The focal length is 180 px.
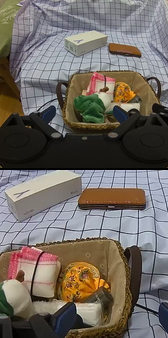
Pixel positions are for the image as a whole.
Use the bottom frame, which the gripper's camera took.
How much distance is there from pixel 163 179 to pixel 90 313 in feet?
1.500

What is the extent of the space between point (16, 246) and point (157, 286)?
10.76 inches

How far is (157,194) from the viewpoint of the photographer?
1.397 ft

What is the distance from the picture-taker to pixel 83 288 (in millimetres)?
288

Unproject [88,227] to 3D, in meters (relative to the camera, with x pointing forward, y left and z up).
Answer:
(0.351, -0.008, 0.050)

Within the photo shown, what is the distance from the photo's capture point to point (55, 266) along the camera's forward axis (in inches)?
11.50

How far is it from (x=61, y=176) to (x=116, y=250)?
28.3 centimetres

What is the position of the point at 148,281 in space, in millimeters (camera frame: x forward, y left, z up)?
(305, -110, -48)

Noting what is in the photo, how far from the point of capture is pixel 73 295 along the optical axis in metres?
0.286

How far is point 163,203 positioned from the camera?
0.388 m

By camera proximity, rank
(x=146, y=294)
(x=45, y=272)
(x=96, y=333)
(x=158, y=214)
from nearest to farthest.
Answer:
(x=96, y=333) → (x=45, y=272) → (x=146, y=294) → (x=158, y=214)

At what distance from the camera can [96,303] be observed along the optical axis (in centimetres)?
24.4

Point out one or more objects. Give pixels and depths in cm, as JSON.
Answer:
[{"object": "brown leather case", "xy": [112, 198], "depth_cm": 40.0}, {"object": "woven basket", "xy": [123, 270], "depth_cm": 23.9}, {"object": "pink-edged folded cloth", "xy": [39, 270], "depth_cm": 28.4}, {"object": "orange floral pouch", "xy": [81, 280], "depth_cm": 29.4}, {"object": "white phone box", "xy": [44, 194], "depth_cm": 41.1}, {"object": "white tissue pack", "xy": [89, 310], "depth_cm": 23.4}]

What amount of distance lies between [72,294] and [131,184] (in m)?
0.362

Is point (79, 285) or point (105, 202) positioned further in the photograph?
point (105, 202)

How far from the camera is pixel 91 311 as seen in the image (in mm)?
233

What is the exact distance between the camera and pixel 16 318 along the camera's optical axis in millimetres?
226

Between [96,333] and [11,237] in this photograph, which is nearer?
[96,333]
